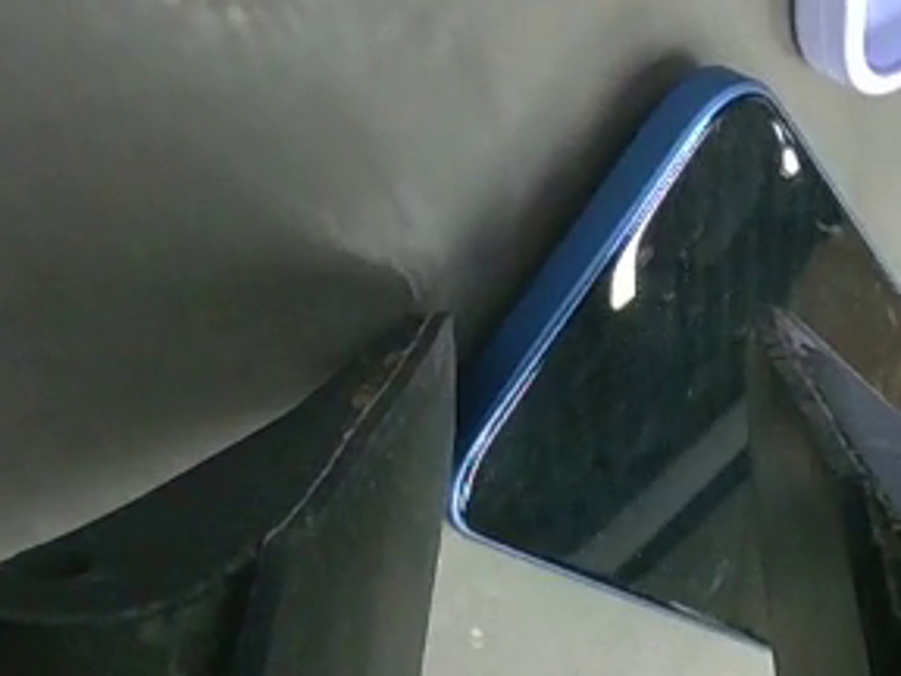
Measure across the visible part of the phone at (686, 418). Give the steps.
Physical size ≈ 6.9 cm
Edges: (576, 573), (840, 204)
Apparent size = √((840 − 576)² + (573 − 204)²) = 454 px
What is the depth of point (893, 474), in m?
0.092
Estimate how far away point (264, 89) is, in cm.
12.1
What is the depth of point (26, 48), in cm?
10.3
